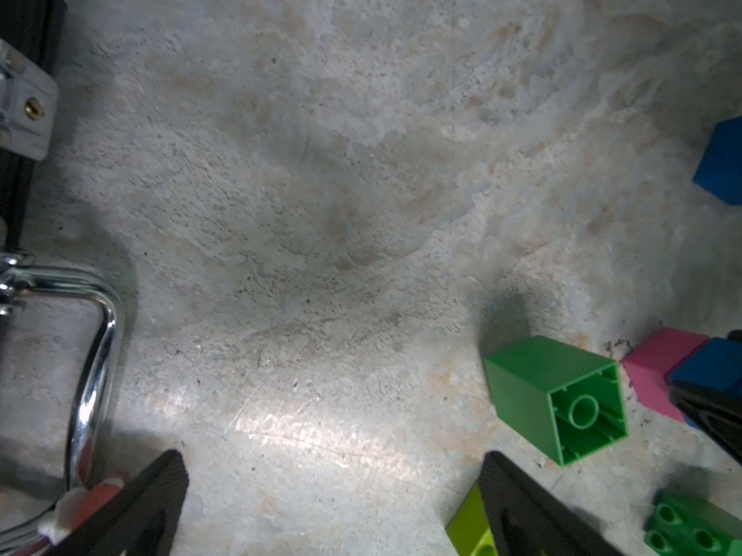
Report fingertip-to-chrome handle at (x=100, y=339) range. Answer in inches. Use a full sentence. The distance from the fingertips to the chrome handle at (x=100, y=339) is 3.9 inches.
